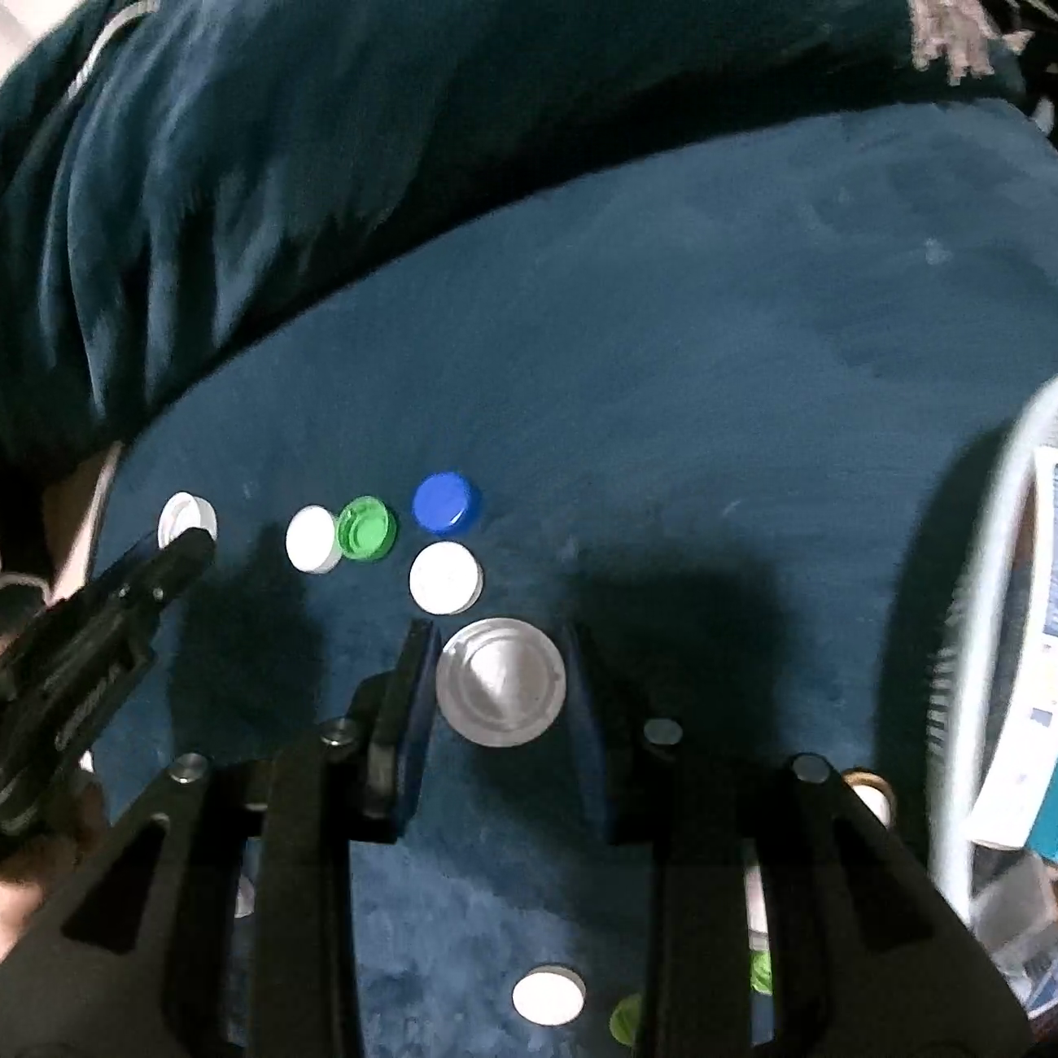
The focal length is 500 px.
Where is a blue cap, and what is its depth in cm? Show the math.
Pixel: (444, 504)
Endpoints: (445, 472), (445, 535)
Size in pixels = 535 − 472 = 63 px
Physical size ≈ 2.6 cm
Depth = focal length × physical size / size in pixels = 500 × 2.6 / 63 = 20.6 cm
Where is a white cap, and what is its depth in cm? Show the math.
Pixel: (444, 570)
Endpoints: (424, 548), (465, 610)
Size in pixels = √((465 − 424)² + (610 − 548)²) = 74 px
Physical size ≈ 3.1 cm
Depth = focal length × physical size / size in pixels = 500 × 3.1 / 74 = 20.9 cm
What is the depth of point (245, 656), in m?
0.228
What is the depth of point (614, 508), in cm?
18.6
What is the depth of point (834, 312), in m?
0.174
